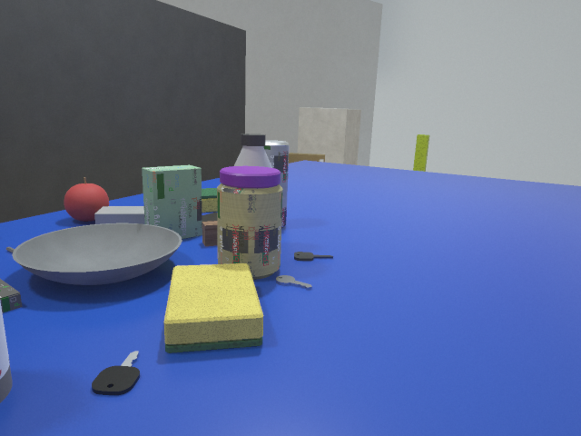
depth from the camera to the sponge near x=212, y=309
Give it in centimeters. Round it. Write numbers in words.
thirty-three centimetres
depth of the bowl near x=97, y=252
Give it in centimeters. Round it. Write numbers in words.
fifty centimetres
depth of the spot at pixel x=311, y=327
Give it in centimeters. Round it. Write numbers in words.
thirty-six centimetres
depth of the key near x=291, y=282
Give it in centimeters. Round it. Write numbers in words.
forty-four centimetres
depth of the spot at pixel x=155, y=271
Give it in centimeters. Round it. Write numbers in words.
forty-seven centimetres
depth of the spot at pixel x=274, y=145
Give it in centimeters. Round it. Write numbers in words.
sixty-one centimetres
